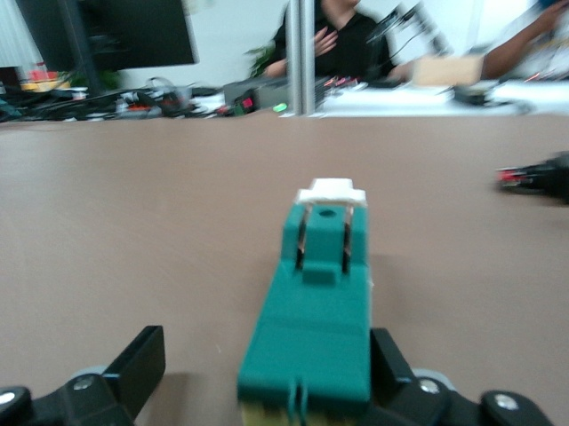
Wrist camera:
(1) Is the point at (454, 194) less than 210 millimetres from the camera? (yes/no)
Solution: no
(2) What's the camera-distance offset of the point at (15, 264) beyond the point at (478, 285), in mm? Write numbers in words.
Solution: thirty-nine millimetres
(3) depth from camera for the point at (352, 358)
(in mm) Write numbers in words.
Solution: one hundred seventeen millimetres
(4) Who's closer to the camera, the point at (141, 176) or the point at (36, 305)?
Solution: the point at (36, 305)
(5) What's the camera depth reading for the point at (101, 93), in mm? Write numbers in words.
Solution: eight hundred eighty-four millimetres
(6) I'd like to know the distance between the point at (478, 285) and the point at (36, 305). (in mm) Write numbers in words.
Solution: two hundred fifty-four millimetres
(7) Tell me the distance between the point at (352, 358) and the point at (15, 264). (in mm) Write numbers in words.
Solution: two hundred forty-one millimetres
